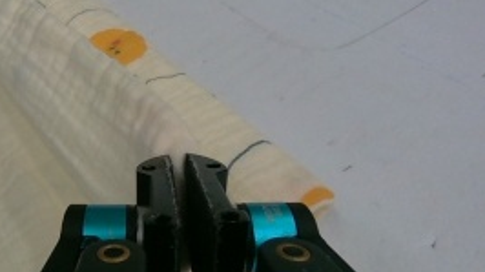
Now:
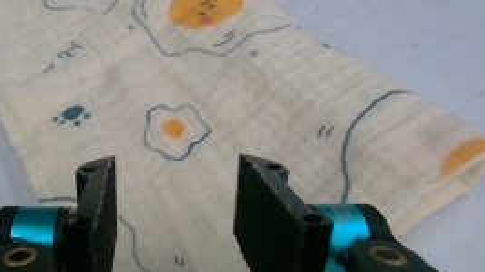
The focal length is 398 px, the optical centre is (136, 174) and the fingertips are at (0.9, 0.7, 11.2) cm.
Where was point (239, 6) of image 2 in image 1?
[142, 52]
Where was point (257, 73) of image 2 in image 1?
[158, 112]
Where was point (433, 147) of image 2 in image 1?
[291, 189]
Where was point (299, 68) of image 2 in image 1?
[192, 111]
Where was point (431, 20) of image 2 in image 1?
[300, 70]
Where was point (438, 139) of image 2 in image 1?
[296, 183]
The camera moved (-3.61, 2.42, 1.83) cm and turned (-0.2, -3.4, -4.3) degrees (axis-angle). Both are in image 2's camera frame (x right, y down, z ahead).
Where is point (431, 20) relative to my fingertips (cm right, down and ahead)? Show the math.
Match in image 1: (300, 70)
Lens distortion: small
With the camera's turn undone = (300, 70) rotated by (0.2, 3.4, 4.3) degrees = (336, 79)
Disparity in x = 336 − 431 = -95 px
Pixels from centre = 336 − 136 = 200 px
Depth = (focal length × move right − pixels from centre × move ahead) / disparity = (398 × (-3.61) − 200 × 1.83) / (-95) = (-1436.78 − 366) / (-95) = -1802.78 / (-95) = 19.0 cm
Right of the camera ≈ 14.2 cm
Down from the camera ≈ -7.5 cm
From the fingertips = (right, down, depth) − fingertips = (14.2, -7.5, 19.0) − (0.9, 0.7, 11.2) = (13.3, -8.2, 7.8) cm
Between the fingers? no
